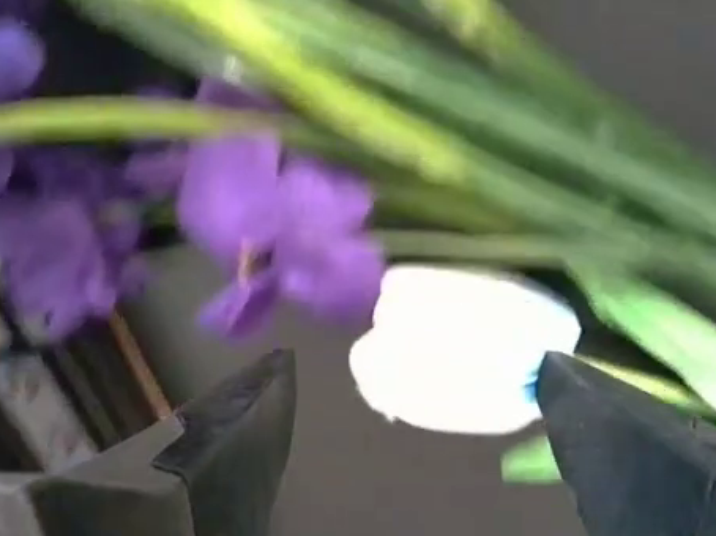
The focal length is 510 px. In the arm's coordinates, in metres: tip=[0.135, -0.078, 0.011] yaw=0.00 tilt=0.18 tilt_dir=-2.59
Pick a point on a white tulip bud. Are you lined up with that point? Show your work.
White tulip bud: at (456, 350)
Spot straight below the gripper: (424, 377)
Gap right in the image: about 0.006 m
Gap up in the image: about 0.013 m
Image right, in the arm's axes = (cos(yaw), sin(yaw)) = (cos(0.00), sin(0.00)) = (1.000, 0.000)
Image up, in the arm's axes = (-sin(yaw), cos(yaw)) = (0.000, 1.000)
Move = gap right * image right + gap up * image up = 0.006 * (1.000, 0.000) + 0.013 * (0.000, 1.000) = (0.006, 0.013) m
New position = tip + move = (0.135, -0.078) + (0.006, 0.013) = (0.141, -0.065) m
Length of the move = sqrt(0.006^2 + 0.013^2) = 0.014 m
Lined up (within 0.02 m)? 0.014 < 0.02, so yes
